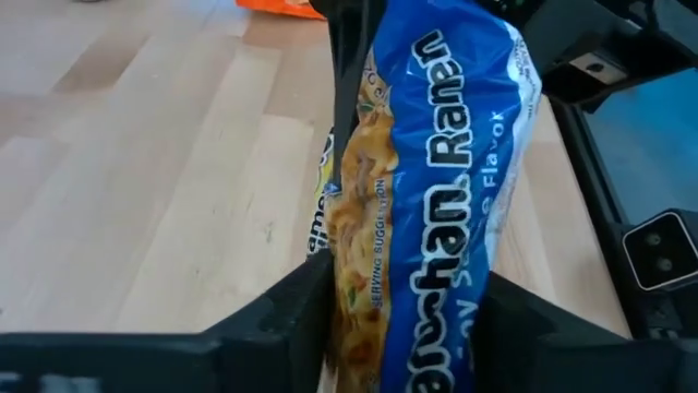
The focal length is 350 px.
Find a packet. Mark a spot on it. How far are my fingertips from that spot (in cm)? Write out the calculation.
Where the fingertips would meet: pixel (384, 261), depth ≈ 11.0 cm
Packet: pixel (449, 91), depth ≈ 7.6 cm
Forward = object depth − fingertip depth = 7.6 − 11.0 = -3.4 cm
Right of the fingertips ≈ 1.1 cm
Down from the fingertips ≈ -4.3 cm
Total distance = √(forward² + right² + down²) = √((-3.4)² + 1.1² + (-4.3)²) = 5.6 cm
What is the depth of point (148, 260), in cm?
23.7
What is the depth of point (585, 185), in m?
0.31
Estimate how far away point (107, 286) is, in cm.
22.5
